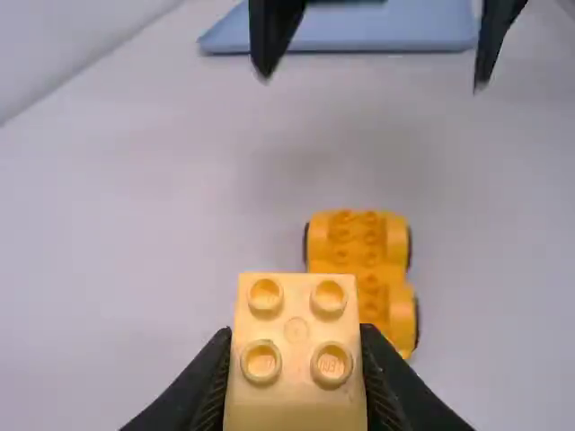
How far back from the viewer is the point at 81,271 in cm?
23.7

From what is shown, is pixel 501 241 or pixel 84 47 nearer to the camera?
pixel 501 241

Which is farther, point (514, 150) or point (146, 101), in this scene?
point (146, 101)

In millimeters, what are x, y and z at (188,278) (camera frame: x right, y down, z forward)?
(-68, 38, 224)

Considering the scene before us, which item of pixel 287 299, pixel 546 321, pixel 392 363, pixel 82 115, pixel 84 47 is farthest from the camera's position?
pixel 84 47

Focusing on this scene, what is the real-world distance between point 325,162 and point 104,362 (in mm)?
209

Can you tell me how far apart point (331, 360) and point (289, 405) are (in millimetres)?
14

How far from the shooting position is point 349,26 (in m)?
0.50

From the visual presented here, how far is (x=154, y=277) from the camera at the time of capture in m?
0.23

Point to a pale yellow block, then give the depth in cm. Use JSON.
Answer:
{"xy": [297, 400], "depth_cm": 7.9}

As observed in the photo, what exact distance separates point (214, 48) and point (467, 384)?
1.645ft

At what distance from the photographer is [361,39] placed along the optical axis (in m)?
0.46

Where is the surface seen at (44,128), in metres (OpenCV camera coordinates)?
(-0.283, -0.102, 0.392)

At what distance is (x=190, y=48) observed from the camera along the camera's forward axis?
1.729 ft

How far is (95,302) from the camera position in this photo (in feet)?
0.72

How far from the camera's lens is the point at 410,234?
0.747ft

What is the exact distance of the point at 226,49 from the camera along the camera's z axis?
1.611 feet

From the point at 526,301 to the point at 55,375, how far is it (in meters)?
0.26
